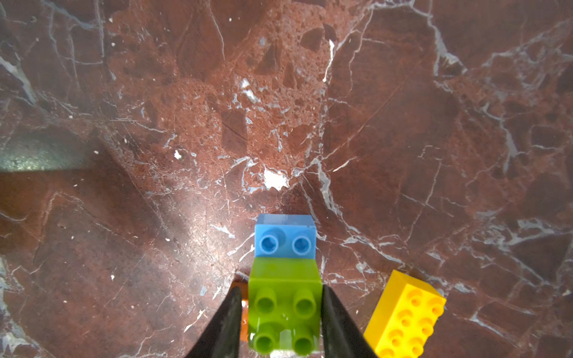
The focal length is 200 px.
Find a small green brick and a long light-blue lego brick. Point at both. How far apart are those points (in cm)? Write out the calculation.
Small green brick: pixel (285, 284), depth ≈ 8.5 cm
Long light-blue lego brick: pixel (285, 234), depth ≈ 10.2 cm
Difference across the image ≈ 1.5 cm
Depth difference = 10.2 - 8.5 = 1.7 cm
Distance = sqrt(difference across the image^2 + depth difference^2) = sqrt(1.5^2 + 1.7^2) = 2.3 cm
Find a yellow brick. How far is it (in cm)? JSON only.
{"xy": [409, 310], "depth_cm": 14.8}
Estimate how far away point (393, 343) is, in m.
0.150
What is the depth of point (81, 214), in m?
0.165
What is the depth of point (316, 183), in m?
0.157
